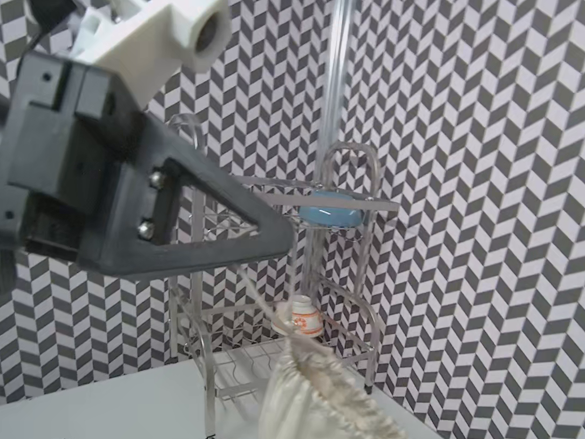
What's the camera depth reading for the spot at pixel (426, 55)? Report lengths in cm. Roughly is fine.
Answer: 63 centimetres.
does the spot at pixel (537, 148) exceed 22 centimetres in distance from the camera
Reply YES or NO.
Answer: YES
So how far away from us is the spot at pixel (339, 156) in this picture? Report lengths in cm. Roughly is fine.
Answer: It's 78 centimetres away.
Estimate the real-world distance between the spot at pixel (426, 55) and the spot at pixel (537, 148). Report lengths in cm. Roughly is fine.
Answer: About 23 centimetres.
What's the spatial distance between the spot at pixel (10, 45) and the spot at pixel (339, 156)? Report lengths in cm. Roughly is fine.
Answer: It's about 57 centimetres.
